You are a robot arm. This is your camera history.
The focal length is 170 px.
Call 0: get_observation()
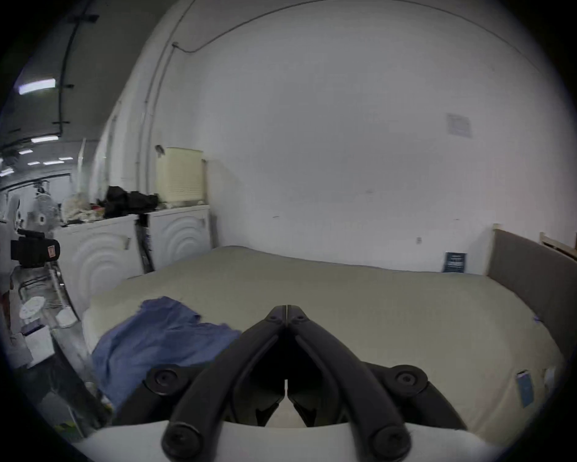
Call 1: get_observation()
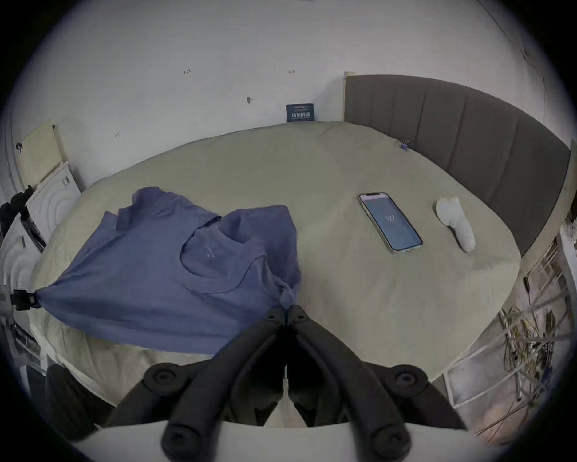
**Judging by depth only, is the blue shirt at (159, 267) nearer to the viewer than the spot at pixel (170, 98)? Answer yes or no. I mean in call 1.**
Yes.

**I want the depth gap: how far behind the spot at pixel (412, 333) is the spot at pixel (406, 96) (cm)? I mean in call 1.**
25.2 cm.

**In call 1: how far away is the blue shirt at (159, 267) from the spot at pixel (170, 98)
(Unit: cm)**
111.2 cm.

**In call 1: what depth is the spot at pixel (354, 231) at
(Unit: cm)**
26.9 cm.

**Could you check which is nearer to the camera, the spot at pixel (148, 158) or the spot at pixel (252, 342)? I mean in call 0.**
The spot at pixel (252, 342).

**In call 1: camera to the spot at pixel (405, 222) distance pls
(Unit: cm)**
27.2 cm.

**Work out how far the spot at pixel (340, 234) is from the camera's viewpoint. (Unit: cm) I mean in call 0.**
109.9 cm.

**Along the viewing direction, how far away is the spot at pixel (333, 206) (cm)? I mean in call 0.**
108.8 cm.

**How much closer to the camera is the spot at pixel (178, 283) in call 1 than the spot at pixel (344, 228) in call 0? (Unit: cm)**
88.5 cm.

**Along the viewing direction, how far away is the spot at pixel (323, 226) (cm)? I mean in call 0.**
113.4 cm.

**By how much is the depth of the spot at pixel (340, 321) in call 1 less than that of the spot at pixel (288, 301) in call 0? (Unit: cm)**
47.7 cm.

